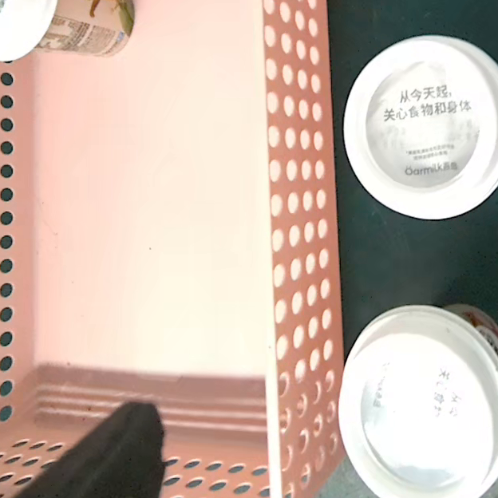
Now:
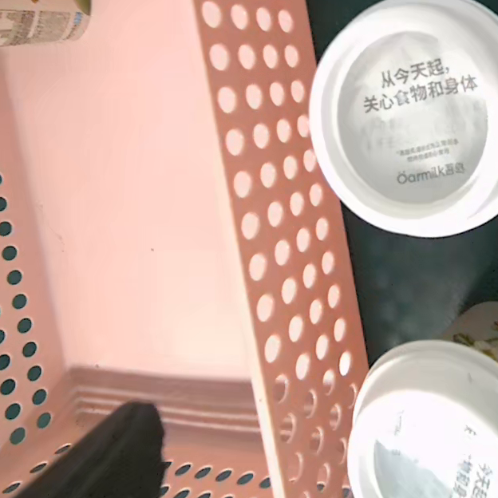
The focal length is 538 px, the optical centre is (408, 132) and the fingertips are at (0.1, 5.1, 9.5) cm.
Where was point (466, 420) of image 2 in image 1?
[442, 363]
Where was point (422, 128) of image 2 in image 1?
[427, 135]
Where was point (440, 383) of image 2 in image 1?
[425, 331]
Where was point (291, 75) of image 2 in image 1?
[314, 98]
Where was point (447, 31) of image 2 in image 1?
[457, 64]
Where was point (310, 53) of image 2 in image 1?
[327, 83]
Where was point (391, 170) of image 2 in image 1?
[400, 164]
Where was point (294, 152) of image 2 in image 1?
[310, 158]
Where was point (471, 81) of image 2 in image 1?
[467, 104]
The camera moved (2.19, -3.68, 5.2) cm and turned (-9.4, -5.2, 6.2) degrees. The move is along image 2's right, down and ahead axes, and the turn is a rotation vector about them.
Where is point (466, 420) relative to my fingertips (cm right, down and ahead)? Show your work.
Match in image 1: (442, 363)
Lens distortion: small
With the camera's turn undone = (442, 363) rotated by (9.4, 5.2, -6.2) degrees = (507, 259)
Parallax in y = 259 - 420 = -161 px
Pixels from centre = 259 - 132 = 127 px
Depth = (focal length * move down - pixels from centre * move ahead) / parallax = (538 * (-3.68) - 127 * 5.2) / (-161) = (-1979.84 - 660.4) / (-161) = -2640.24 / (-161) = 16.4 cm
Right of the camera ~ 1.7 cm
Down from the camera ~ 8.2 cm
Offset = (right, down, depth) - fingertips = (1.7, 8.2, 16.4) - (0.1, 5.1, 9.5) = (1.6, 3.1, 6.9) cm
Between the fingers? no
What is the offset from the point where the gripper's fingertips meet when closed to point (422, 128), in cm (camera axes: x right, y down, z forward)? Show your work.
Match in image 1: (427, 135)
Lens distortion: small
With the camera's turn undone = (427, 135) rotated by (9.4, 5.2, -6.2) degrees = (472, 41)
Parallax in y = 41 - 128 = -87 px
Pixels from centre = 41 - 132 = -91 px
Depth = (focal length * move down - pixels from centre * move ahead) / parallax = (538 * (-3.68) - (-91) * 5.2) / (-87) = (-1979.84 - (-473.2)) / (-87) = -1506.64 / (-87) = 17.3 cm
Right of the camera = (x - centre x) * depth / focal length = (422 - 408) * 17.3 / 538 = 0.5 cm
Down from the camera = (y - centre y) * depth / focal length = (128 - 132) * 17.3 / 538 = -0.1 cm
Offset = (right, down, depth) - fingertips = (0.5, -0.1, 17.3) - (0.1, 5.1, 9.5) = (0.4, -5.2, 7.8) cm
Between the fingers? no
